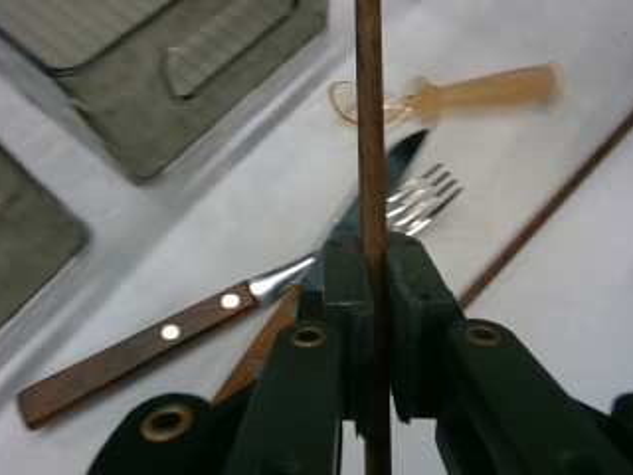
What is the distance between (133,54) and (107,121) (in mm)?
29

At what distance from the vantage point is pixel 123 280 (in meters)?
0.193

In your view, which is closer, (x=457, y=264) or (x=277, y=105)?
(x=457, y=264)

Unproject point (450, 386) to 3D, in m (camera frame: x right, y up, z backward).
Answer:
(0.022, -0.025, -0.070)

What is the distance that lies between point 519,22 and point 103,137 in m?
0.247

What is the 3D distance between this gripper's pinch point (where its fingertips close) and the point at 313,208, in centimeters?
10.0

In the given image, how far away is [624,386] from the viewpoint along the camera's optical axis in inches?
7.05

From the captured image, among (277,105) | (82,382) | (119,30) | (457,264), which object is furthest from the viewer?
(277,105)

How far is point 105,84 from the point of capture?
6.07 inches

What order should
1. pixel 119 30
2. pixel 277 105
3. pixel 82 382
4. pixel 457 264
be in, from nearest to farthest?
pixel 119 30 < pixel 82 382 < pixel 457 264 < pixel 277 105

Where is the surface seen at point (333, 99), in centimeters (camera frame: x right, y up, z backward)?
(1.0, 7.5, -23.3)

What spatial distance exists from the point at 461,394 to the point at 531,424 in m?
0.013

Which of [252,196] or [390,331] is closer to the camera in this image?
[390,331]

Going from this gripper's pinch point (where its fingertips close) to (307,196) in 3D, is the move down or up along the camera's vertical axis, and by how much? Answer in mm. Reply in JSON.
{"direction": "up", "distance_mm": 26}

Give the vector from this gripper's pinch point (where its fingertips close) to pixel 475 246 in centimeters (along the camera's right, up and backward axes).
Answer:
(6.2, 0.2, -9.1)

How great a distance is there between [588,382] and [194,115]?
0.702 feet

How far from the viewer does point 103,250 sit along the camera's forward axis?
0.198 metres

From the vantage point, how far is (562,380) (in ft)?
0.590

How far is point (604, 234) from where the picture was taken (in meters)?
0.207

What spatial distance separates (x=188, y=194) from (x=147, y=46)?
7.2 cm

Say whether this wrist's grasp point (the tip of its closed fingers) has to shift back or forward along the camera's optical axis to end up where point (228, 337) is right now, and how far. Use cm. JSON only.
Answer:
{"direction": "forward", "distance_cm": 7.2}

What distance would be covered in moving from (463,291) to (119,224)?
0.163 metres

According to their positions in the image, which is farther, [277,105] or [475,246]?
[277,105]

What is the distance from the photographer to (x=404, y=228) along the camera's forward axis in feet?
0.672

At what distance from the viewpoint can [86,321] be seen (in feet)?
0.609

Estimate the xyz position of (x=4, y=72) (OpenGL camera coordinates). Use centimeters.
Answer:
(-14.6, 7.8, -20.5)

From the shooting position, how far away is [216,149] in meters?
0.220
